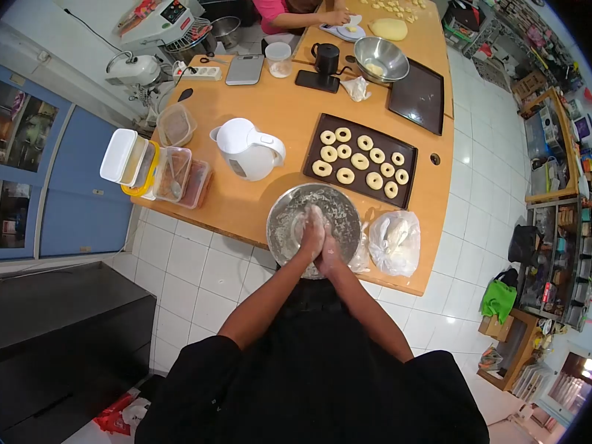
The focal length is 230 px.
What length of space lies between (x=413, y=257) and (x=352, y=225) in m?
0.23

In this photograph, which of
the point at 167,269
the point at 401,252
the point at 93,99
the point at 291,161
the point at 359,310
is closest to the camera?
the point at 359,310

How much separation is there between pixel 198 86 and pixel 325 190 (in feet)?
2.25

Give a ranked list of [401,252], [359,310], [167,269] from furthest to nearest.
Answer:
[167,269] → [401,252] → [359,310]

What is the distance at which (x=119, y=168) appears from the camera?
1.521 ft

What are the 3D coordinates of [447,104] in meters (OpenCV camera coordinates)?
(0.661, -0.506, 0.720)

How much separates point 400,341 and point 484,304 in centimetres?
171.0

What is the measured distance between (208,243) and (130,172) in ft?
3.25

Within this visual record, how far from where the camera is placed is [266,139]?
53.2 centimetres

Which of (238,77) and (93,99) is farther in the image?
(93,99)

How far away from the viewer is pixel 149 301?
1.39 meters

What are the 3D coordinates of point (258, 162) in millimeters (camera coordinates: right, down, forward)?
(-116, -186, 691)

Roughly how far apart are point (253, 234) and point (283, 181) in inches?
7.92

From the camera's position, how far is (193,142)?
759 mm

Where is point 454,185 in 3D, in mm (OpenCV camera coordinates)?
(1222, -290, 1430)

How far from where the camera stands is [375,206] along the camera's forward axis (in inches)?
28.30

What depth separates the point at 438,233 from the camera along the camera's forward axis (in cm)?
71.8

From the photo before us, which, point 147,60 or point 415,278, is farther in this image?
point 147,60

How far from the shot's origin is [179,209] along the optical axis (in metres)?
0.75

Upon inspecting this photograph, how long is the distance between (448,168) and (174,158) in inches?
39.29

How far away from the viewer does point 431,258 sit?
703mm

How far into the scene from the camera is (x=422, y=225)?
711mm

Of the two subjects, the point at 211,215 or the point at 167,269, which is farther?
the point at 167,269
